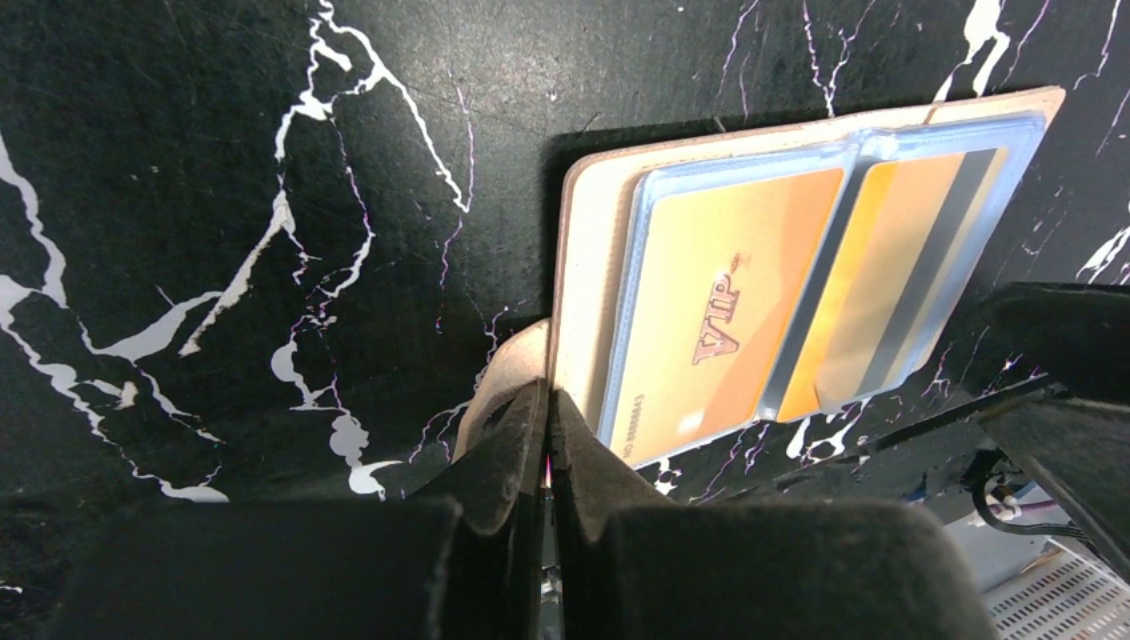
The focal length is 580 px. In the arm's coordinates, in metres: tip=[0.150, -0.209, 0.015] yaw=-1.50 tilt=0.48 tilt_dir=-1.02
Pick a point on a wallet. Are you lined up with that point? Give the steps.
Wallet: pixel (589, 267)
Spot straight below the gripper: (544, 391)
Gap right in the image ≈ 0.009 m
Gap up in the image ≈ 0.039 m
Image right, in the arm's axes = (cos(yaw), sin(yaw)) = (cos(-1.50), sin(-1.50)) = (0.071, -0.997)
Image up, in the arm's axes = (-sin(yaw), cos(yaw)) = (0.997, 0.071)
Move = gap right · image right + gap up · image up = 0.009 · (0.071, -0.997) + 0.039 · (0.997, 0.071) = (0.040, -0.006) m
Target = tip + move = (0.150, -0.209) + (0.040, -0.006) = (0.190, -0.215) m
Distance to move = √(0.040² + (-0.006)²) = 0.040 m
Lined up (within 0.02 m)? 0.040 ≥ 0.02, so no
